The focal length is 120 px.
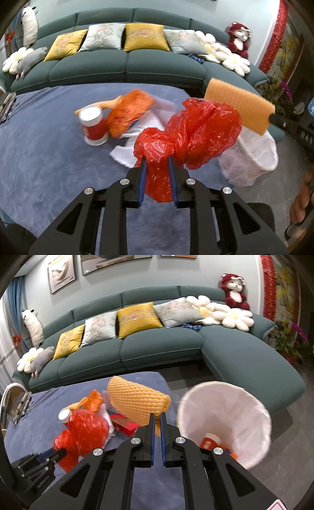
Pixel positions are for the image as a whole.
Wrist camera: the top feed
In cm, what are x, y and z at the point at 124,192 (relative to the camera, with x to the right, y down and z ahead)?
(-2.2, 4.2, 6.8)

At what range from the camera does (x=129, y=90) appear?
17.68 inches

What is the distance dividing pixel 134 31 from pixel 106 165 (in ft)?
4.012

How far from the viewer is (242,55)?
4.129 ft

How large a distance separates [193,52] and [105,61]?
0.856 m

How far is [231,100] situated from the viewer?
0.562 ft

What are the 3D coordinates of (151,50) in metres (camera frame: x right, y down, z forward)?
(-0.054, -0.694, 0.939)

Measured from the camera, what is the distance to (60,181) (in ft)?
0.634

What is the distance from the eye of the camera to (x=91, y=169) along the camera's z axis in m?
0.237

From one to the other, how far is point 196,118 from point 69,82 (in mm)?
1022

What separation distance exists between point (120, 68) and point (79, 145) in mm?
722

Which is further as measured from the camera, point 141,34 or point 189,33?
point 189,33

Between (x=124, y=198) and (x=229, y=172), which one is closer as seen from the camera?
(x=124, y=198)

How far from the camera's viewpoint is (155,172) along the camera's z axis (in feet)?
0.368

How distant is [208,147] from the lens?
11.8 cm

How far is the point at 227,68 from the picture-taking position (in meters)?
1.106
